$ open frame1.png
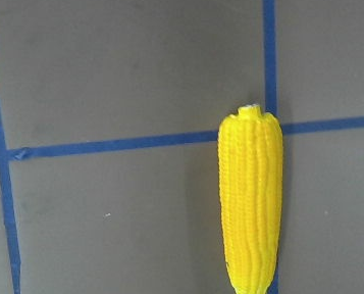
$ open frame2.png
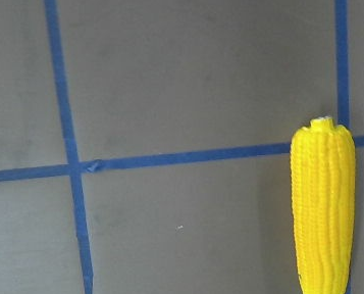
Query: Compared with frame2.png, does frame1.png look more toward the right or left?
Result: right
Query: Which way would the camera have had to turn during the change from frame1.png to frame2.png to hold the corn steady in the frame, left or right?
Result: right
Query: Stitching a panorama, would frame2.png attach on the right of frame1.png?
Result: no
